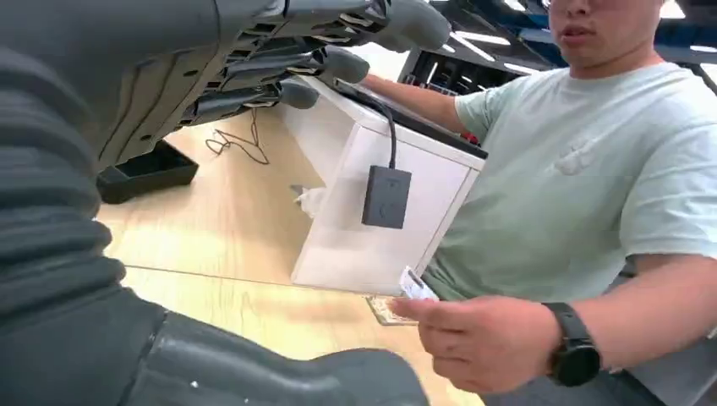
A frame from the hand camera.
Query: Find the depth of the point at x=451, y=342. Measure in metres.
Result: The point at x=451, y=342 sits about 0.304 metres away.
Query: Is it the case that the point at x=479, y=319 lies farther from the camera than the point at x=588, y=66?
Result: No.
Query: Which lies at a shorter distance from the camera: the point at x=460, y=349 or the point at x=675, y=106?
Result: the point at x=460, y=349
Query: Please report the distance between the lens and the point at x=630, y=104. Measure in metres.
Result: Roughly 0.527 metres from the viewpoint.
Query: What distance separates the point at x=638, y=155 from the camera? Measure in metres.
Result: The depth is 0.505 metres.
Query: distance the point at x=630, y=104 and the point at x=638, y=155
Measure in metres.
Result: Best guess: 0.080 metres.
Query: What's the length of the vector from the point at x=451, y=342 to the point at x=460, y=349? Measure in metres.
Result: Looks like 0.009 metres.
